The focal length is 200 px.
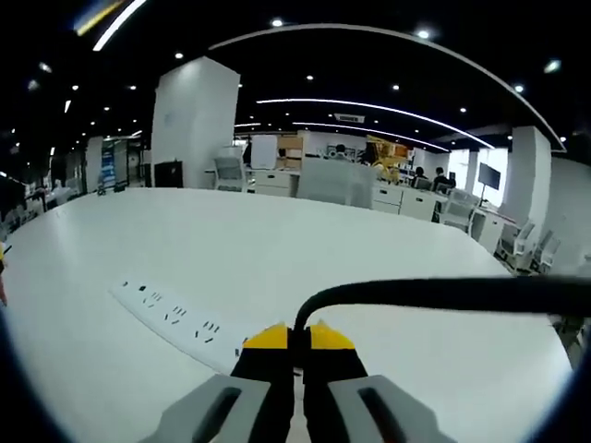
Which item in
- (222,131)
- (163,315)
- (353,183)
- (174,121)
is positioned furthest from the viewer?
(222,131)

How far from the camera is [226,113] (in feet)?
8.856

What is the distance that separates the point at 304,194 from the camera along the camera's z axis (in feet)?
3.891

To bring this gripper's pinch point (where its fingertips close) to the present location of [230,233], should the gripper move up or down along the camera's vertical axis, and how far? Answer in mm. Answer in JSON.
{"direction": "up", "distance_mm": 57}

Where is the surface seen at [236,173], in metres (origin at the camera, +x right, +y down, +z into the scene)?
(-0.724, -0.717, 2.146)

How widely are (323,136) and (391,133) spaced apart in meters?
2.001

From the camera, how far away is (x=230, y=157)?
81.80 inches

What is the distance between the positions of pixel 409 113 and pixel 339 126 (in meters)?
2.069

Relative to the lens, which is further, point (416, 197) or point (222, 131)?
point (222, 131)

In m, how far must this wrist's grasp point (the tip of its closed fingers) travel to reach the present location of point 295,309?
0.070

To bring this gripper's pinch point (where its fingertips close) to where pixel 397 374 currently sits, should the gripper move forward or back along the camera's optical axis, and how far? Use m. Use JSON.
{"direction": "back", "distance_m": 0.019}

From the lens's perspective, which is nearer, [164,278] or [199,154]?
[164,278]

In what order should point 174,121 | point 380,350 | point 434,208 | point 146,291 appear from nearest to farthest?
point 380,350, point 146,291, point 434,208, point 174,121

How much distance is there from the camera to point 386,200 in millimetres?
1821

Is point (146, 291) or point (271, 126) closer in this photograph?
point (146, 291)

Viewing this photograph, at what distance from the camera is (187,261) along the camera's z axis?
287mm

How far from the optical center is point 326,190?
1.151 m

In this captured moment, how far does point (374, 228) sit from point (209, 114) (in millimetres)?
3051

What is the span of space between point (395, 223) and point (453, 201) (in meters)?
1.893

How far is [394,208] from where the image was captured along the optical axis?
1815mm

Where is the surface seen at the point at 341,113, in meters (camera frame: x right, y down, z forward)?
(1.207, -3.412, 4.599)

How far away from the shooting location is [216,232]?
417 mm

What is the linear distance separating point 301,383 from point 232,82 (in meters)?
3.992

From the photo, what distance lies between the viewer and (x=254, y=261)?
0.952ft

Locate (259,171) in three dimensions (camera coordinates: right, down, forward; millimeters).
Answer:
(-436, -707, 2062)

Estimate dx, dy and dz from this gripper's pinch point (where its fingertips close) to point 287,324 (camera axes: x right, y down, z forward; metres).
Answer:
(-0.021, 0.031, 0.046)

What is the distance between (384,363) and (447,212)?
221.3cm
